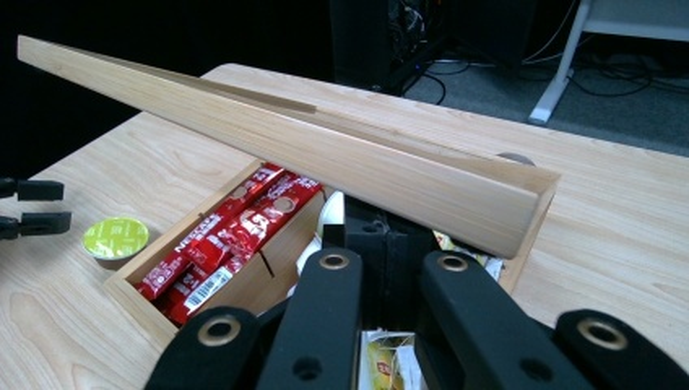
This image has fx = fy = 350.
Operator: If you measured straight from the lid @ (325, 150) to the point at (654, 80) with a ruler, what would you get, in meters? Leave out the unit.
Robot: 2.056
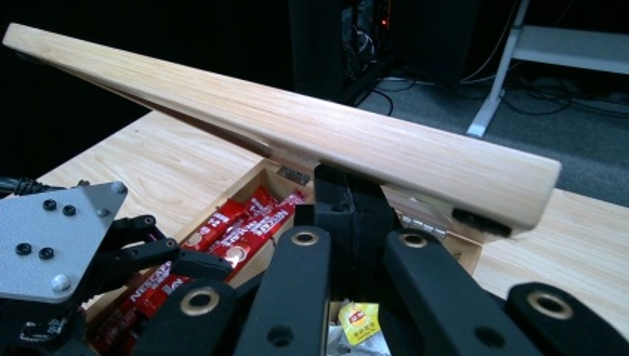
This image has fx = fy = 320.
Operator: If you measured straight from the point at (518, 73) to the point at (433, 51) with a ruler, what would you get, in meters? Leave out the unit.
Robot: 0.609
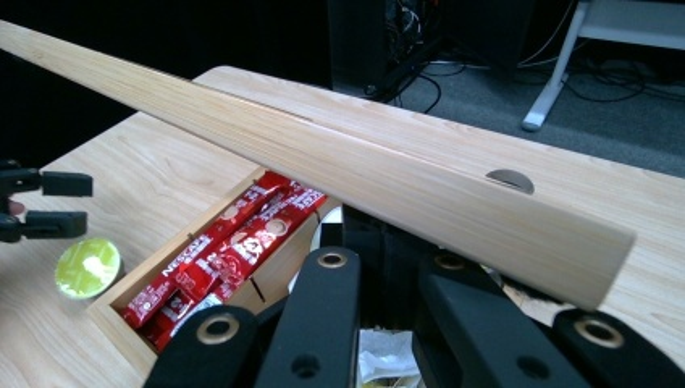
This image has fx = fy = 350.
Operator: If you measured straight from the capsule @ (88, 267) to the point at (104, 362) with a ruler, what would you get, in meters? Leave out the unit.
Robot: 0.081
